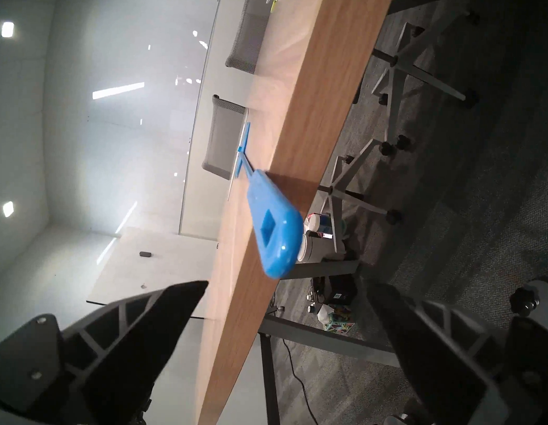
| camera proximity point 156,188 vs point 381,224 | point 381,224 |
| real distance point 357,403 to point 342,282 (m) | 0.60 |
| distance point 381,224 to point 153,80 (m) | 2.68 |
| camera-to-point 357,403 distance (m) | 1.09 |
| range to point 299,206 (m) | 0.17 |
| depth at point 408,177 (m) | 1.07 |
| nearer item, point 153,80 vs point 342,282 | point 342,282 |
